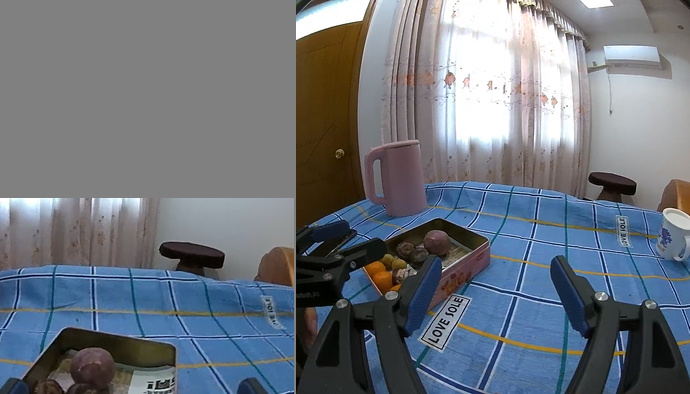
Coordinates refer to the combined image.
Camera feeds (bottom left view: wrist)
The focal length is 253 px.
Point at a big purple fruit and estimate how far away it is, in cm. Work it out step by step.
Location: (94, 364)
Endpoints: (71, 358), (113, 377)
Size in pixels = sqrt((113 - 71)^2 + (377 - 358)^2) = 46 px
Actual size: about 5.1 cm
Depth = focal length * actual size / size in pixels = 253 * 5.1 / 46 = 28.1 cm
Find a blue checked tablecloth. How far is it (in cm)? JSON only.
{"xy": [222, 339], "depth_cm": 41.9}
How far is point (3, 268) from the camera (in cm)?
110.6
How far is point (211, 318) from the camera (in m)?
0.484
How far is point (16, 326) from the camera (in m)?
0.396
